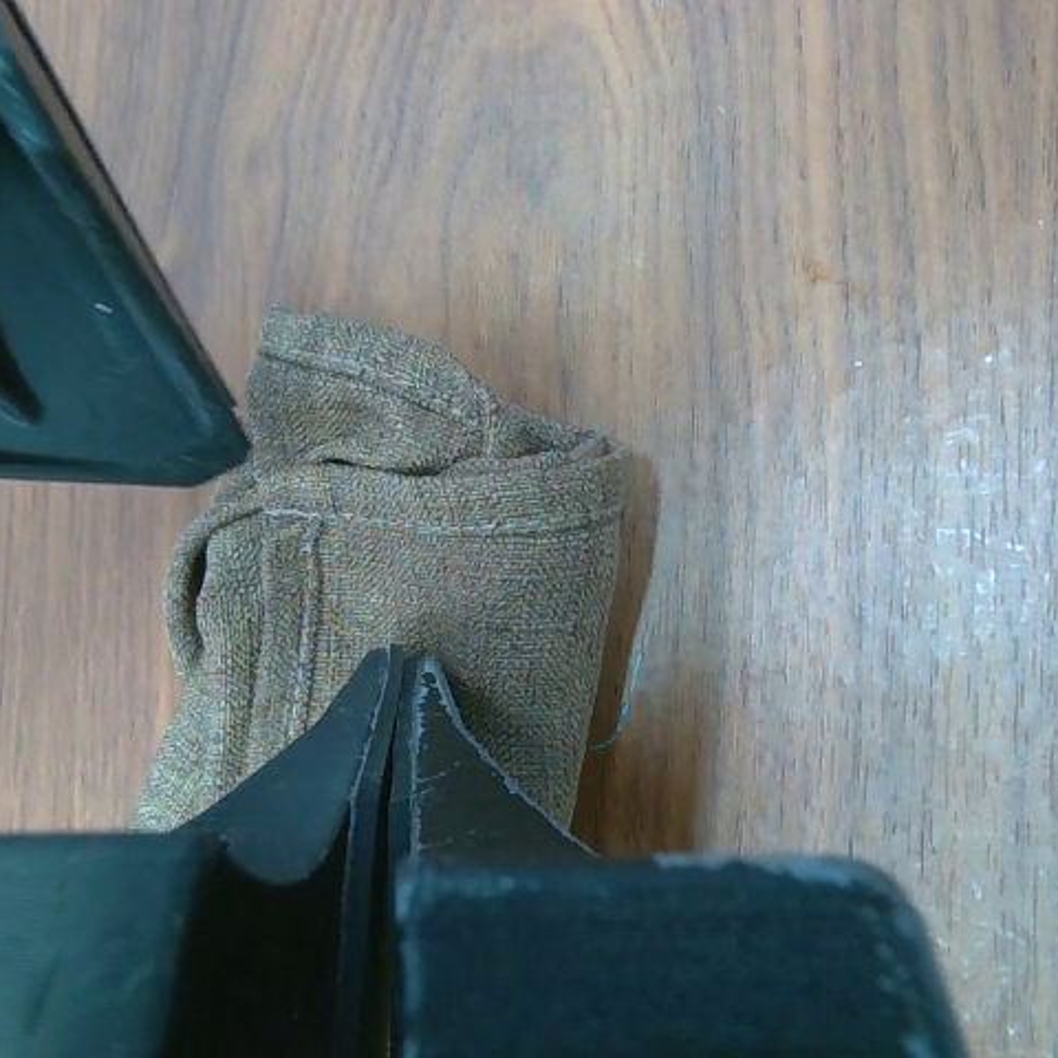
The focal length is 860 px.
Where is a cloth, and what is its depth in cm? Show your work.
Location: (402, 508)
Endpoints: (176, 563), (605, 631)
Apparent size = √((605 − 176)² + (631 − 563)²) = 434 px
Physical size ≈ 8.0 cm
Depth = focal length × physical size ÷ apparent size = 860 × 8.0 ÷ 434 = 15.9 cm
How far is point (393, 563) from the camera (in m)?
0.148
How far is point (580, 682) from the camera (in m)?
0.143
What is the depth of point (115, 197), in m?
0.085
